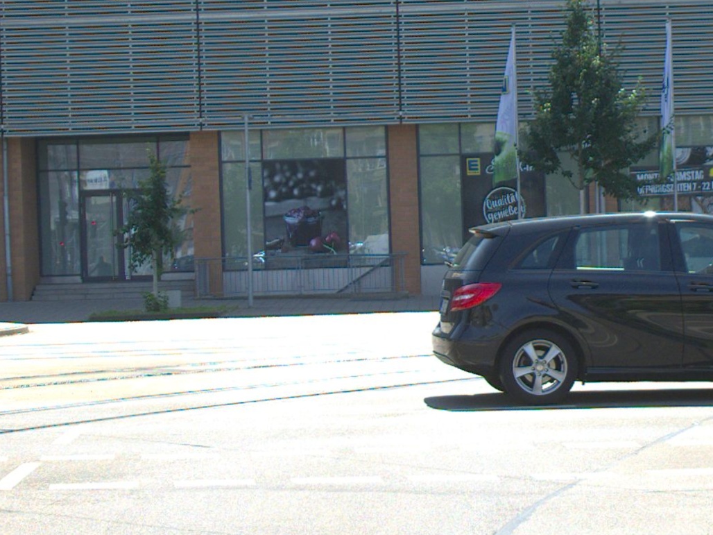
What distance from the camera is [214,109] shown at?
63.9 meters

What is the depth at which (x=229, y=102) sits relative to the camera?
63879 millimetres

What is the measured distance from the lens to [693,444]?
1594 cm

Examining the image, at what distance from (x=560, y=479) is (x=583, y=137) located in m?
41.3

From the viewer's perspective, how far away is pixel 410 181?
2524 inches

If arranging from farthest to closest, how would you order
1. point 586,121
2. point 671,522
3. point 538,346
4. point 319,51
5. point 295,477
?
point 319,51, point 586,121, point 538,346, point 295,477, point 671,522

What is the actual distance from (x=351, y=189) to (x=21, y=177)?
8.98 m

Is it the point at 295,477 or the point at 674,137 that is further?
the point at 674,137

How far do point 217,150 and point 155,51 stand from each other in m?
3.14

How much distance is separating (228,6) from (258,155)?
406cm

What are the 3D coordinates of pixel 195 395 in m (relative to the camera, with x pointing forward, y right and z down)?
(22.09, -1.49, 1.18)

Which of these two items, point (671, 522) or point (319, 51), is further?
point (319, 51)

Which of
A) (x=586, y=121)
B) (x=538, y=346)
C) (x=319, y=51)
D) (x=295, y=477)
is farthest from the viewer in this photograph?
(x=319, y=51)

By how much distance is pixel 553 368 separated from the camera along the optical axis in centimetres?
1916

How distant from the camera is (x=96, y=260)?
66.8m

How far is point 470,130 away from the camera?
6418 centimetres

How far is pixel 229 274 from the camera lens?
211ft

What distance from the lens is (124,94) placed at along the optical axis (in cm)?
6401

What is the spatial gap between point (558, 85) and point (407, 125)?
13.8 ft

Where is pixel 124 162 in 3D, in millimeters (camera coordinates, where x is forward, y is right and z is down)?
(66801, -6506, -2924)

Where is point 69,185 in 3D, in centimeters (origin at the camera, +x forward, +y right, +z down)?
(6681, -805, -227)

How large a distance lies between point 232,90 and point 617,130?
12.4 m
